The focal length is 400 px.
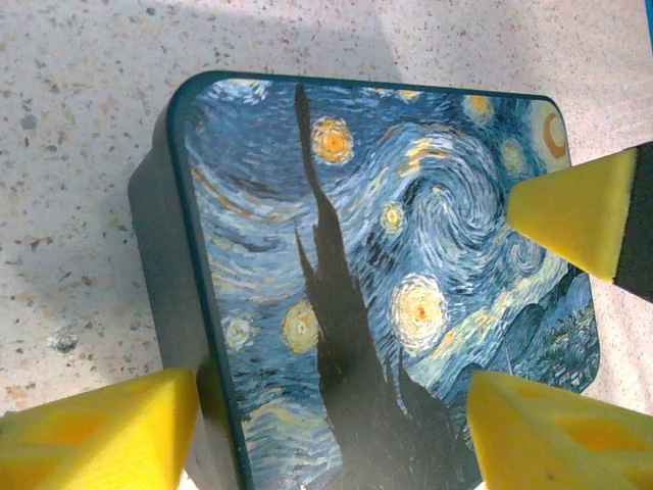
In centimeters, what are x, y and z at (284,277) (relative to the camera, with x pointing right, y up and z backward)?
(-1.0, -0.7, -9.1)

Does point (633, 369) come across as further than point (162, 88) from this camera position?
Yes

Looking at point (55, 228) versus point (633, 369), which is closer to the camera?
point (55, 228)

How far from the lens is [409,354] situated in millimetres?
112

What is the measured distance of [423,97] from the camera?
0.404 ft

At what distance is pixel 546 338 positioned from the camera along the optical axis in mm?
155

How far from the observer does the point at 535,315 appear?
151 mm

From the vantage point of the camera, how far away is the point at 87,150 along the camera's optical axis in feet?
0.447

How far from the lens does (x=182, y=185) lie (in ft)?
0.264

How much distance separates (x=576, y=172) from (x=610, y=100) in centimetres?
38.9

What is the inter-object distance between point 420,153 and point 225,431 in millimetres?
91

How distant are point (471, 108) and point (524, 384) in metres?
0.094

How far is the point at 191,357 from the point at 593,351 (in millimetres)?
174

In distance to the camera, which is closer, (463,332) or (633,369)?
(463,332)

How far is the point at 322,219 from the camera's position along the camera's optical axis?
9.9cm

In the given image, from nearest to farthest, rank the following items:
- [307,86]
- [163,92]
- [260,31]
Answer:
[307,86], [163,92], [260,31]

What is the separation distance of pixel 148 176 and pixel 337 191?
0.049m

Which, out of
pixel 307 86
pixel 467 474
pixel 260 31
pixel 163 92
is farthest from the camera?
pixel 260 31

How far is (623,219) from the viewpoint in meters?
0.102

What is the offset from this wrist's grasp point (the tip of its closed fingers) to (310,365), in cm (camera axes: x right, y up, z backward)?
(-0.5, 0.6, -0.1)

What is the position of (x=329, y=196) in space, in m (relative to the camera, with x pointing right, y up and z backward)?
(0.001, 0.012, -0.100)

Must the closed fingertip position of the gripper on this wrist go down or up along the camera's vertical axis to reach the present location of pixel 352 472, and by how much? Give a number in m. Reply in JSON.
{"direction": "down", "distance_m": 0.023}

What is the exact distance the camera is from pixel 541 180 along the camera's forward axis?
0.122 metres

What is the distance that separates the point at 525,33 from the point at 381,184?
0.293m

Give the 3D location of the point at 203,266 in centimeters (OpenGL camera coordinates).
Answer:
(-2.5, -0.5, -8.1)

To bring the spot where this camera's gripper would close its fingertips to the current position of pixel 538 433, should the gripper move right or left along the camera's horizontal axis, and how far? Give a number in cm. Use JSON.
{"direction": "right", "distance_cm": 3.3}

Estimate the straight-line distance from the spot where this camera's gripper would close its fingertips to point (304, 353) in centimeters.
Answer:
1.1
